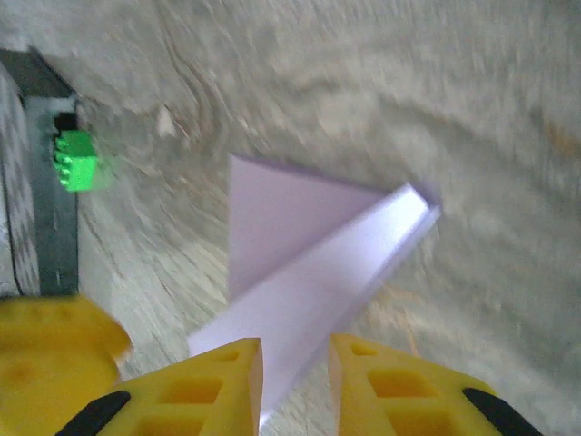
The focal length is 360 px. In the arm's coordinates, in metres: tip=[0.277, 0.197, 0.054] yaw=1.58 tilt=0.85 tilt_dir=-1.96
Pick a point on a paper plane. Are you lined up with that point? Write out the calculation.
Paper plane: pixel (318, 241)
Going straight down, the gripper lands at: (382, 308)
Error right in the image ≈ -0.024 m
Error up in the image ≈ 0.021 m
Image right, in the arm's axes = (cos(yaw), sin(yaw)) = (cos(1.58), sin(1.58)) = (-0.009, 1.000)
Image up, in the arm's axes = (-sin(yaw), cos(yaw)) = (-1.000, -0.009)
Move = error right × image right + error up × image up = -0.024 × (-0.009, 1.000) + 0.021 × (-1.000, -0.009) = (-0.021, -0.024) m
Goal = tip + move = (0.277, 0.197) + (-0.021, -0.024) = (0.256, 0.173) m
Distance to move = √((-0.021)² + (-0.024)²) = 0.032 m
Lined up (within 0.02 m)? 0.032 ≥ 0.02, so no
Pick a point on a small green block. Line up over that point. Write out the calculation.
Small green block: pixel (75, 156)
Going straight down, the gripper lands at: (382, 308)
Error right in the image ≈ -0.289 m
Error up in the image ≈ 0.062 m
Image right, in the arm's axes = (cos(yaw), sin(yaw)) = (cos(1.58), sin(1.58)) = (-0.009, 1.000)
Image up, in the arm's axes = (-sin(yaw), cos(yaw)) = (-1.000, -0.009)
Move = error right × image right + error up × image up = -0.289 × (-0.009, 1.000) + 0.062 × (-1.000, -0.009) = (-0.059, -0.290) m
Goal = tip + move = (0.277, 0.197) + (-0.059, -0.290) = (0.218, -0.093) m
Distance to move = √((-0.059)² + (-0.290)²) = 0.296 m
Lined up to begin with (within 0.02 m)? 0.296 ≥ 0.02, so no
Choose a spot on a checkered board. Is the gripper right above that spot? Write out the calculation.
Checkered board: pixel (14, 143)
Going straight down, the gripper lands at: (382, 308)
Error right in the image ≈ -0.408 m
Error up in the image ≈ 0.080 m
Image right, in the arm's axes = (cos(yaw), sin(yaw)) = (cos(1.58), sin(1.58)) = (-0.009, 1.000)
Image up, in the arm's axes = (-sin(yaw), cos(yaw)) = (-1.000, -0.009)
Move = error right × image right + error up × image up = -0.408 × (-0.009, 1.000) + 0.080 × (-1.000, -0.009) = (-0.076, -0.409) m
Goal = tip + move = (0.277, 0.197) + (-0.076, -0.409) = (0.201, -0.212) m
Distance to move = √((-0.076)² + (-0.409)²) = 0.416 m
Lined up (within 0.02 m)? 0.416 ≥ 0.02, so no
